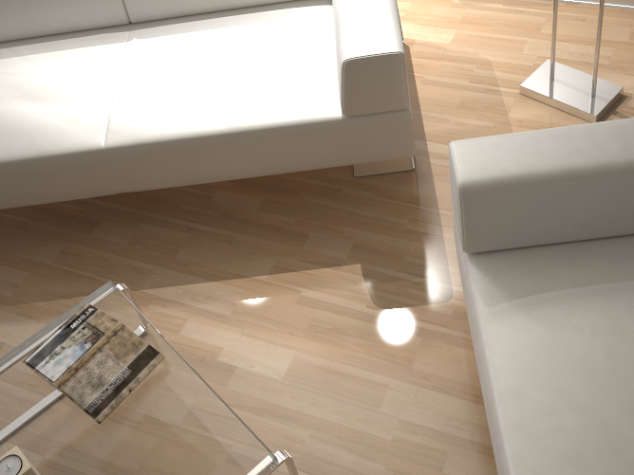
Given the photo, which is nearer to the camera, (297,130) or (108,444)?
(108,444)

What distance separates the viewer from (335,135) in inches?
92.1

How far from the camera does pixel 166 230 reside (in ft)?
8.68

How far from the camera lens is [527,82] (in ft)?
9.18

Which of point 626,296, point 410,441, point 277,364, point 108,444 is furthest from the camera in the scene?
point 277,364

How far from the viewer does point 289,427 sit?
214 cm

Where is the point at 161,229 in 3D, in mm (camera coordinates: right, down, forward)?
(-491, -26, 2652)

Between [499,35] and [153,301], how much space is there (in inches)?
63.3

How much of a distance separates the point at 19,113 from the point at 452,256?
1365 millimetres

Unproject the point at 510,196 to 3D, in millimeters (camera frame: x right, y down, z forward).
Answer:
(418, -89, 1797)

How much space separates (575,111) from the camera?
2689 mm

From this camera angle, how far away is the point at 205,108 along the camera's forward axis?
2.39 meters

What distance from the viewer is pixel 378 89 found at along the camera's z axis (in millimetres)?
2220

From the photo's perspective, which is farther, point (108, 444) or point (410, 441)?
point (410, 441)

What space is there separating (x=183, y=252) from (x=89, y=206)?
43cm

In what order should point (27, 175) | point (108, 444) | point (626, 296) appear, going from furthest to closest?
point (27, 175) > point (108, 444) > point (626, 296)

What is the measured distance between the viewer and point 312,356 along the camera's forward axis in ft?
7.41

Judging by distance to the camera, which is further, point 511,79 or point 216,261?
point 511,79

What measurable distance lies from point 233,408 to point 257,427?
88 mm

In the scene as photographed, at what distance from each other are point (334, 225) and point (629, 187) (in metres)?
0.99

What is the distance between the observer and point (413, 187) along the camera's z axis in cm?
261

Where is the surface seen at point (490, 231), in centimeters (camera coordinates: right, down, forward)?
(39, -1, 186)

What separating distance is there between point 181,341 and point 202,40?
0.95 m
